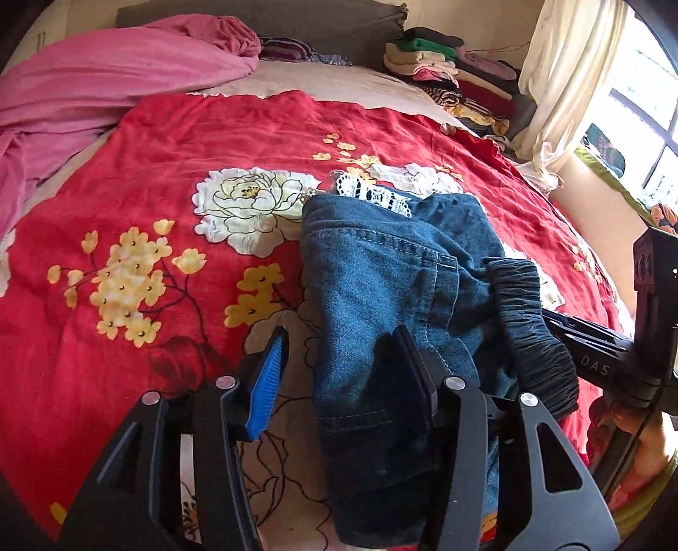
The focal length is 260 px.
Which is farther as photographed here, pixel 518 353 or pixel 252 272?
pixel 252 272

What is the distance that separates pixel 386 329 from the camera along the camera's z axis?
0.363 ft

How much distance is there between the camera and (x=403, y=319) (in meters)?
0.117

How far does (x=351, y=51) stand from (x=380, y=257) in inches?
77.12

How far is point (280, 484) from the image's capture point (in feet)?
0.283

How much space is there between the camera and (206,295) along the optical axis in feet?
0.463

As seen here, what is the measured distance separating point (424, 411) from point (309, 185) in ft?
0.642

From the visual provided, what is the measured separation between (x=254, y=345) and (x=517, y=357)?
134 mm

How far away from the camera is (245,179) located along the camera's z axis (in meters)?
0.205

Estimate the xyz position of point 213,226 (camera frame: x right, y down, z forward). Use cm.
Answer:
(-8.9, -3.1, 17.0)

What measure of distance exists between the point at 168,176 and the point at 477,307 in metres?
0.258

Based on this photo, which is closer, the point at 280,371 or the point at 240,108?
the point at 280,371

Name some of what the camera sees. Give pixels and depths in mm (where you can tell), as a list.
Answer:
- grey padded headboard (271, 16)
- wide bed (330, 80): 778 mm
- cream curtain (564, 63)
- barred window (648, 136)
- crumpled pink sheet (105, 68)

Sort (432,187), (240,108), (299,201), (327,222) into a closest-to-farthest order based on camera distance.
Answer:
(327,222), (299,201), (432,187), (240,108)

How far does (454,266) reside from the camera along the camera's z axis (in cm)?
13.0

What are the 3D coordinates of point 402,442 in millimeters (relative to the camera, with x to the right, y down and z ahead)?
(27, 71, 89)

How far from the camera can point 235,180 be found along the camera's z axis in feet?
0.662

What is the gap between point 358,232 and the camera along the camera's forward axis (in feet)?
0.438
